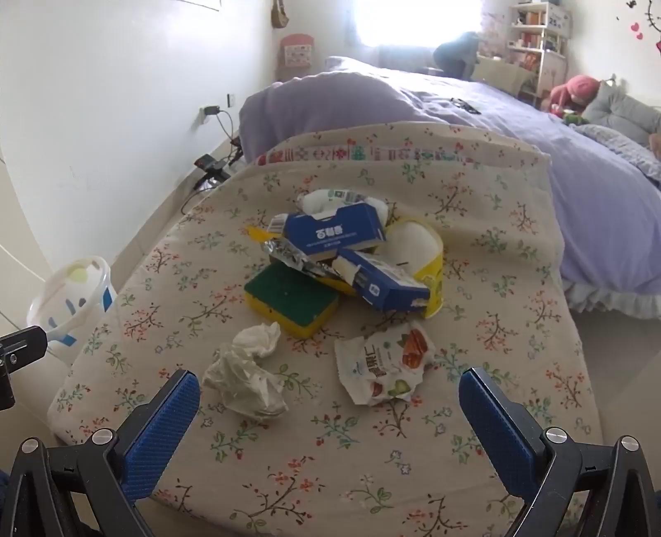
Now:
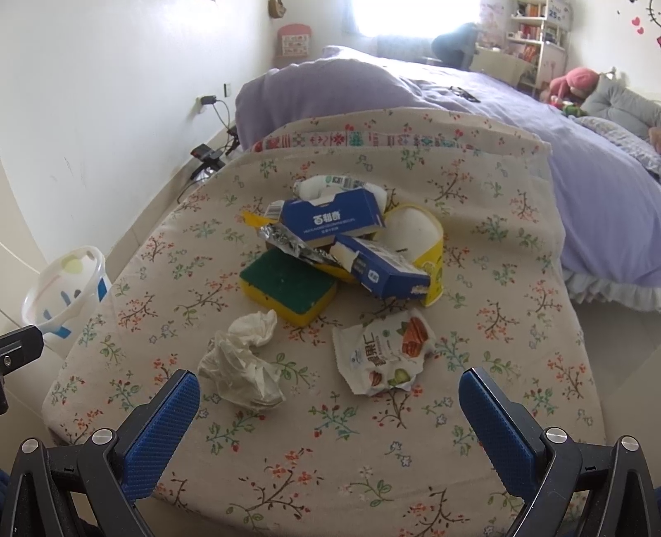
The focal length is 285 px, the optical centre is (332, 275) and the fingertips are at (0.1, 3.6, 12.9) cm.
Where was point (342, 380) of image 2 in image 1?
[343, 390]
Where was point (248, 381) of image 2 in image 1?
[253, 391]
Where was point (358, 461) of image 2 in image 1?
[359, 469]
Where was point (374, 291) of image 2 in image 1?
[375, 304]
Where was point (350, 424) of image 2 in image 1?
[351, 433]
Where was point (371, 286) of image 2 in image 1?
[372, 299]
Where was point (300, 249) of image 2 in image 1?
[303, 263]
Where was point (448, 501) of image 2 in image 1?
[446, 508]
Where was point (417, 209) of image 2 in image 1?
[418, 223]
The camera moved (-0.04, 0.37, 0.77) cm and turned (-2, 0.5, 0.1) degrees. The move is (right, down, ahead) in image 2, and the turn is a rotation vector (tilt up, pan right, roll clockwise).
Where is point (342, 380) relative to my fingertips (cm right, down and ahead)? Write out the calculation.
In image 1: (343, 390)
Lens distortion: small
Without the rotation = (343, 390) rotated by (2, -0.5, -0.1) degrees = (341, 379)
Parallax in x = 341 − 342 = -1 px, too small to triangulate
Depth ≈ 25.5 cm
Right of the camera ≈ 0.9 cm
Down from the camera ≈ 9.8 cm
From the fingertips = (right, down, depth) − fingertips = (0.9, 9.8, 25.5) − (0.1, 3.6, 12.9) = (0.8, 6.2, 12.6) cm
If I closed now, would that point be between the fingertips? no
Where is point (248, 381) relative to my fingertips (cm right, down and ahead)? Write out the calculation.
In image 1: (253, 391)
Lens distortion: small
Without the rotation = (253, 391) rotated by (2, -0.5, -0.1) degrees = (252, 380)
Parallax in x = 252 − 248 = 4 px, too small to triangulate
Depth ≈ 22.5 cm
Right of the camera ≈ -7.1 cm
Down from the camera ≈ 9.1 cm
From the fingertips = (right, down, depth) − fingertips = (-7.1, 9.1, 22.5) − (0.1, 3.6, 12.9) = (-7.2, 5.5, 9.6) cm
If I closed now, would that point be between the fingertips? no
